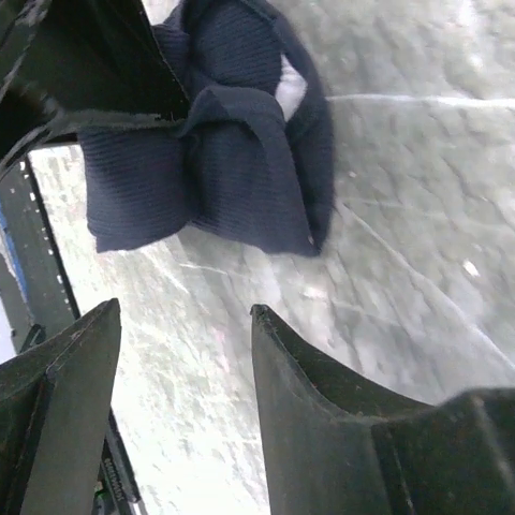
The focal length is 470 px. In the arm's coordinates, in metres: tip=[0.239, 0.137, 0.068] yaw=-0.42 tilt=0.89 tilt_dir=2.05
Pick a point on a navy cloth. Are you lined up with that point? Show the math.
Navy cloth: at (231, 176)
Going straight down, the gripper lands at: (290, 263)
Offset right in the picture ≈ -0.025 m
Offset up in the picture ≈ 0.034 m
Picture right, in the arm's axes = (cos(yaw), sin(yaw)) = (cos(-0.42), sin(-0.42)) = (0.913, -0.408)
Picture up, in the arm's axes = (-sin(yaw), cos(yaw)) = (0.408, 0.913)
Move = offset right × picture right + offset up × picture up = -0.025 × (0.913, -0.408) + 0.034 × (0.408, 0.913) = (-0.009, 0.041) m
Goal = tip + move = (0.239, 0.137) + (-0.009, 0.041) = (0.230, 0.178) m
Length of the move = √((-0.009)² + 0.041²) = 0.042 m
Lined up (within 0.02 m)? 0.042 ≥ 0.02, so no
